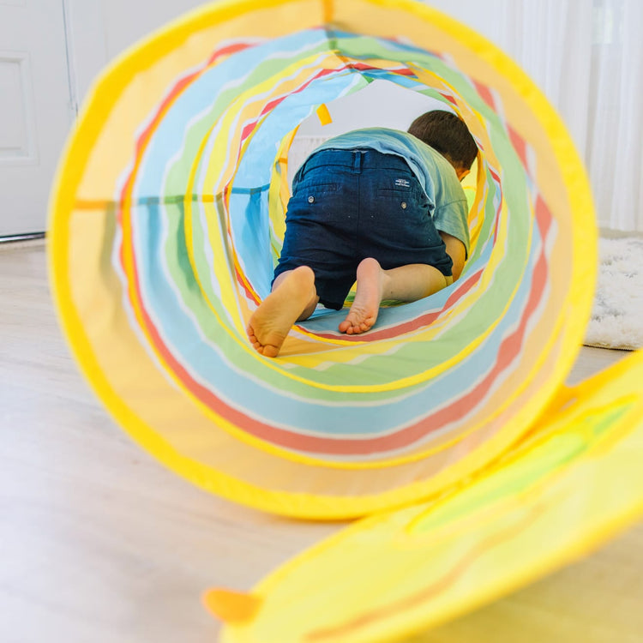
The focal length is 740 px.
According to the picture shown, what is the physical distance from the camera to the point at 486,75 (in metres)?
0.79

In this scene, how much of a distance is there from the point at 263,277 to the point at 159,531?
0.91 metres

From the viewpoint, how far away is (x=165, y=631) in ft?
2.08

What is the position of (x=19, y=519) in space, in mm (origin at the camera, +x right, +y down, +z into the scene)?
(-337, 220, 831)

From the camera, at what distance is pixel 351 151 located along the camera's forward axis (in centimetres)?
157

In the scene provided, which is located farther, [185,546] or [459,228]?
[459,228]

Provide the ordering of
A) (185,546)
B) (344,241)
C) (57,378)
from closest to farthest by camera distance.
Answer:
(185,546)
(57,378)
(344,241)

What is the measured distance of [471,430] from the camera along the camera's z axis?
93 centimetres

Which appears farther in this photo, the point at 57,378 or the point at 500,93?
the point at 57,378

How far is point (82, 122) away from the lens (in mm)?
728

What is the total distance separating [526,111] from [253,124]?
81 cm

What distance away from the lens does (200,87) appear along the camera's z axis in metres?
0.94

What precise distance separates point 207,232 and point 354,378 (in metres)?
0.38

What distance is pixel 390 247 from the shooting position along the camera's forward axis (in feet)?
5.24

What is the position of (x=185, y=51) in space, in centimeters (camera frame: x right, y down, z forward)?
(-14, -28, 76)

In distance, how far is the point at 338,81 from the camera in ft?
5.27

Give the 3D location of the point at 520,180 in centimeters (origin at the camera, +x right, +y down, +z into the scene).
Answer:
(28, -20, 105)

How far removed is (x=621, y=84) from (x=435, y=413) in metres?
2.73

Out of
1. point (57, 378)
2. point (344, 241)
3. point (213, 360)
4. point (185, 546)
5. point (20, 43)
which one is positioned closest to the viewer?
point (185, 546)

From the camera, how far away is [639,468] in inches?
20.8

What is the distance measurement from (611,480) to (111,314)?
0.56 m

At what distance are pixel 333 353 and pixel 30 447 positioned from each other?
0.54m

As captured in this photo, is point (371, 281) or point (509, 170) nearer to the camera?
point (509, 170)
